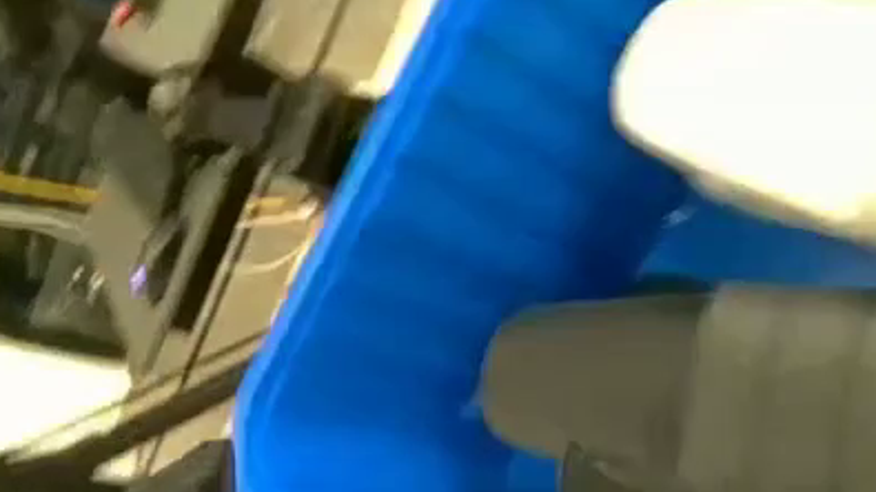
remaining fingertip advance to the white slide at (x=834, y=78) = 6.8 inches
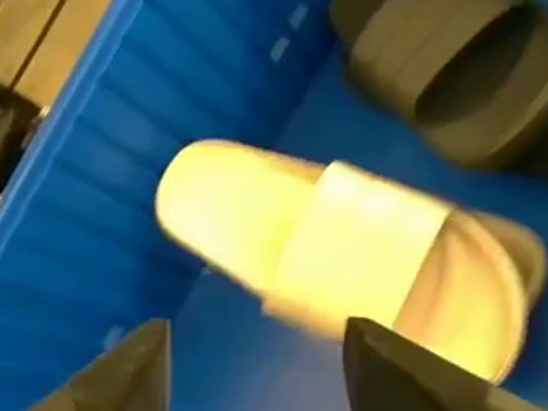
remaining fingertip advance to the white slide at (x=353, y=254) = 6.5 inches
